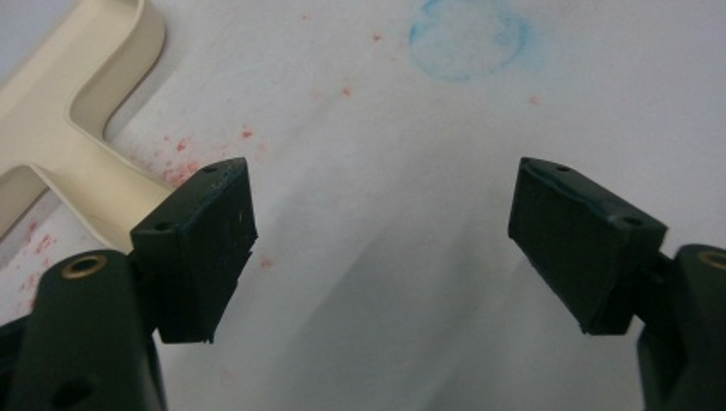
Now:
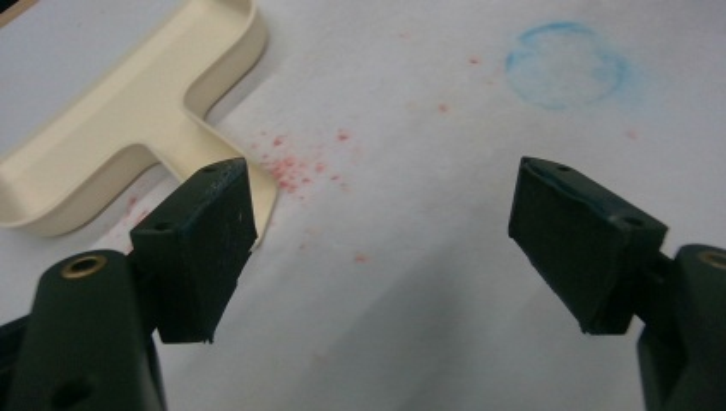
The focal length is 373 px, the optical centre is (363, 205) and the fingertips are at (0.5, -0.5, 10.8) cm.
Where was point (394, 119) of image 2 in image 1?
[298, 108]
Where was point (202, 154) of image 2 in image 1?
[93, 173]
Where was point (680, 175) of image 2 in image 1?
[582, 139]
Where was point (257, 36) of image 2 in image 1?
[154, 31]
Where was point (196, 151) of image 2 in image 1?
[86, 170]
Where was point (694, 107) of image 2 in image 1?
[594, 65]
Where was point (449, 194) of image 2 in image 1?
[354, 183]
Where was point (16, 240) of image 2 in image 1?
out of view
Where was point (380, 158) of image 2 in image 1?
[285, 152]
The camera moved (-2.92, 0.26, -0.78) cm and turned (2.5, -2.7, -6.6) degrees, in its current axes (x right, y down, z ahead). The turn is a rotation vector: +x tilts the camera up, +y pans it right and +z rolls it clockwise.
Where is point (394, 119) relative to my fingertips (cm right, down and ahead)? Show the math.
Match in image 1: (298, 108)
Lens distortion: small
With the camera's turn undone = (298, 108) rotated by (-2.5, 2.7, 6.6) degrees = (327, 120)
Parallax in x = 327 - 394 = -67 px
Pixels from centre = 327 - 363 = -36 px
Depth = (focal length * move right - pixels from centre * move ahead) / parallax = (373 * (-2.92) - (-36) * (-0.78)) / (-67) = (-1089.16 - 28.08) / (-67) = -1117.24 / (-67) = 16.7 cm
Right of the camera = (x - centre x) * depth / focal length = (394 - 363) * 16.7 / 373 = 1.4 cm
Down from the camera = (y - centre y) * depth / focal length = (119 - 205) * 16.7 / 373 = -3.9 cm
Offset = (right, down, depth) - fingertips = (1.4, -3.9, 16.7) - (0.5, -0.5, 10.8) = (0.9, -3.4, 5.9) cm
Between the fingers? no
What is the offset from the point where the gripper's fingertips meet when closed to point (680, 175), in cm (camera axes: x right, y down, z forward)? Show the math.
Match in image 1: (582, 139)
Lens distortion: small
With the camera's turn undone = (582, 139) rotated by (-2.5, 2.7, 6.6) degrees = (610, 181)
Parallax in x = 610 - 680 = -70 px
Pixels from centre = 610 - 363 = 247 px
Depth = (focal length * move right - pixels from centre * move ahead) / parallax = (373 * (-2.92) - 247 * (-0.78)) / (-70) = (-1089.16 - (-192.66)) / (-70) = -896.5 / (-70) = 12.8 cm
Right of the camera = (x - centre x) * depth / focal length = (680 - 363) * 12.8 / 373 = 10.9 cm
Down from the camera = (y - centre y) * depth / focal length = (175 - 205) * 12.8 / 373 = -1.0 cm
Offset = (right, down, depth) - fingertips = (10.9, -1.0, 12.8) - (0.5, -0.5, 10.8) = (10.4, -0.5, 2.0) cm
Between the fingers? no
